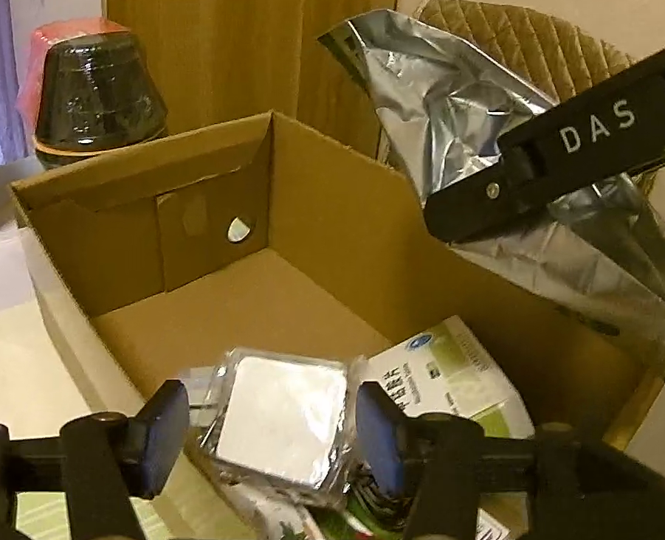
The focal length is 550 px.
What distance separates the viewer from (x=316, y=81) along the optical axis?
2.804 ft

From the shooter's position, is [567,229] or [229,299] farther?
[229,299]

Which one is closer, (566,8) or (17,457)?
(17,457)

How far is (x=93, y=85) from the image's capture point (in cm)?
41.5

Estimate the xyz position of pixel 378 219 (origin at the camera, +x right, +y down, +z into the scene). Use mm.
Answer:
(31, -34, 371)

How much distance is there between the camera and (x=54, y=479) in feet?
0.281

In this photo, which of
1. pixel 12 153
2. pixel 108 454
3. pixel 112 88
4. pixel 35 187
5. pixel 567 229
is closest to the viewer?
pixel 108 454

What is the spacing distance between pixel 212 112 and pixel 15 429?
1.841ft

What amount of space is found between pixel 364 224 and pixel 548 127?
257 mm

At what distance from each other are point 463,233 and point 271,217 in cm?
32.1

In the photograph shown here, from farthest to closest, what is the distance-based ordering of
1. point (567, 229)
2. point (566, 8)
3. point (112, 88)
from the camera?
point (566, 8)
point (112, 88)
point (567, 229)

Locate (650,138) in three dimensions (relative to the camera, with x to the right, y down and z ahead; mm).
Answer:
(74, -30, 111)

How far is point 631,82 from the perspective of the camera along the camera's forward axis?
0.359 feet

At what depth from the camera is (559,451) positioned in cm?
8.7

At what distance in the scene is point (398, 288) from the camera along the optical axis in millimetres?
383

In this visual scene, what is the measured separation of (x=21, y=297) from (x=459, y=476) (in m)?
0.425

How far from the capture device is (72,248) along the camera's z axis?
1.152ft

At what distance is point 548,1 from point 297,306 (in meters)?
0.567

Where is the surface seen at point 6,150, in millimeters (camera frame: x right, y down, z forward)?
(-853, -320, 1263)

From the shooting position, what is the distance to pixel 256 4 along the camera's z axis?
0.706 meters

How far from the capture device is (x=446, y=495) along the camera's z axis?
7.6 cm

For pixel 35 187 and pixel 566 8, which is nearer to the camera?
pixel 35 187
